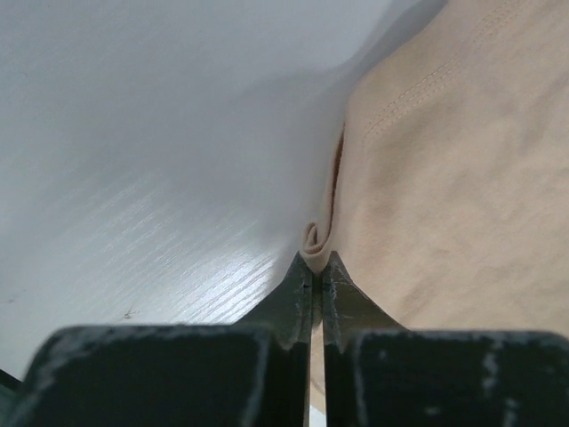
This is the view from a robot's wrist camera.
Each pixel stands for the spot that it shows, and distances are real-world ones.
Prompt: Work out how far pixel <379, 273> is from pixel <542, 161>.
Response: Approximately 3.8 inches.

Prompt: Along the viewing direction, how far away is pixel <508, 247>?
Response: About 7.3 inches.

Prompt: distance pixel <132, 310> and pixel <130, 149>
Response: It comes to 2.6 inches.

Prompt: What's the camera's distance to pixel <542, 161>?
Response: The camera is 6.8 inches from pixel <542, 161>.

